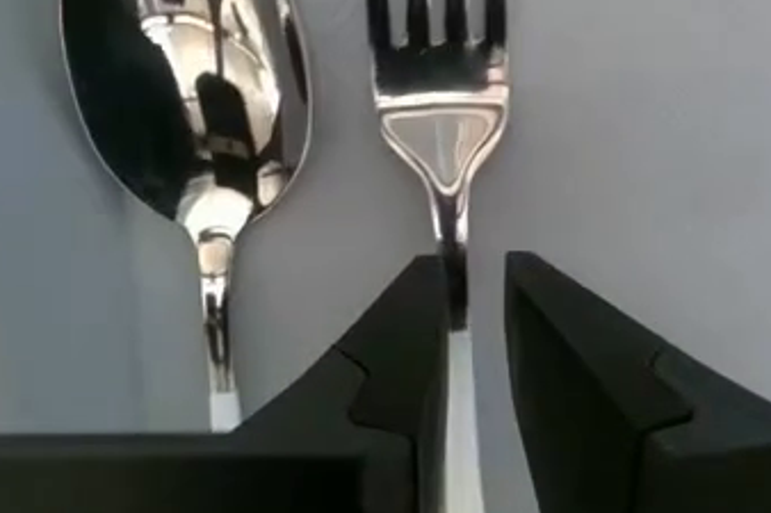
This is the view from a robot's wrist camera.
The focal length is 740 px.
(1) When the fork at pixel (441, 74) and the spoon at pixel (183, 49) are slid together sideways, which edge of the fork at pixel (441, 74) makes contact, left or right?
Solution: Left.
(2) Sweeping across the picture rightward, which of the fork at pixel (441, 74) or the spoon at pixel (183, 49) gets touched first?
Solution: The spoon.
